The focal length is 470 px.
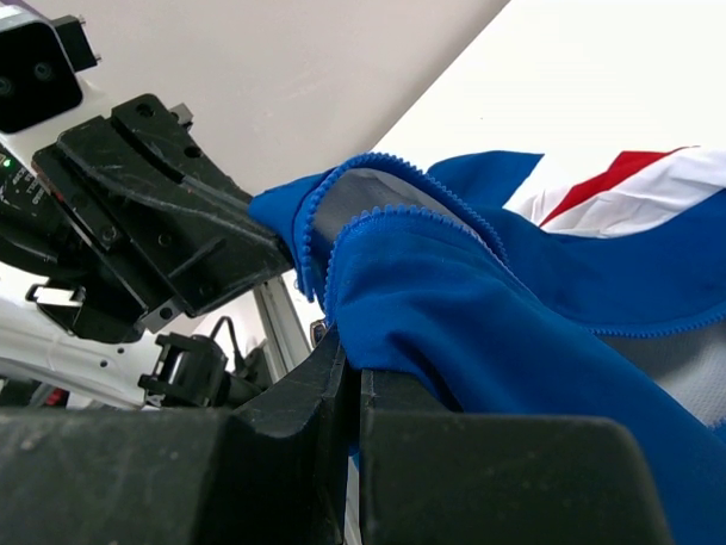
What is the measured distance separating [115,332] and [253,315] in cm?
39.3

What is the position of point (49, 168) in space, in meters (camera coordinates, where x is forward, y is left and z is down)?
(0.212, 0.140, -0.046)

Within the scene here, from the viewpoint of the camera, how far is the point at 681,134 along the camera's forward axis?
1.282 feet

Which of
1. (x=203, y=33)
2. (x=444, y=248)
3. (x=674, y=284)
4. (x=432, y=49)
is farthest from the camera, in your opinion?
(x=432, y=49)

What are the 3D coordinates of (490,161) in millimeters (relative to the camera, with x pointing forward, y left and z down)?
(510, -141, -122)

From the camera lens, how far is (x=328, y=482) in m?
0.06

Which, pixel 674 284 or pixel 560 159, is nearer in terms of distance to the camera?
pixel 674 284

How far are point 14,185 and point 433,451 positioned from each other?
31.5 cm

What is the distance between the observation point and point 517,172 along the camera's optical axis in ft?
1.59

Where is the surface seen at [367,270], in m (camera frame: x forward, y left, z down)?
(0.120, -0.001, -0.001)

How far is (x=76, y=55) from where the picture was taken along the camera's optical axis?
0.737 feet

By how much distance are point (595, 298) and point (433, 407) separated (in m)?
0.27

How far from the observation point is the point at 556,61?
0.56 m

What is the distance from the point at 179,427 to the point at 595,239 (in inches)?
13.60

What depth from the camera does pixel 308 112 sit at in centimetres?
73.0

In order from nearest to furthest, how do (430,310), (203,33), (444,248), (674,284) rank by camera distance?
(430,310), (444,248), (674,284), (203,33)

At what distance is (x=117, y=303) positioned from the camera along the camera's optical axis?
1.075ft

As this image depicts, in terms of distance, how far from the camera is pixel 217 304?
0.724 feet

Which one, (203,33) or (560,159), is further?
(203,33)

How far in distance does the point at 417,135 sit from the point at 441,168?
183mm

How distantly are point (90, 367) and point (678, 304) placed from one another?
50.1cm

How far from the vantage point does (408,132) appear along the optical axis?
715 millimetres

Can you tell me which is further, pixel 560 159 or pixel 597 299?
pixel 560 159
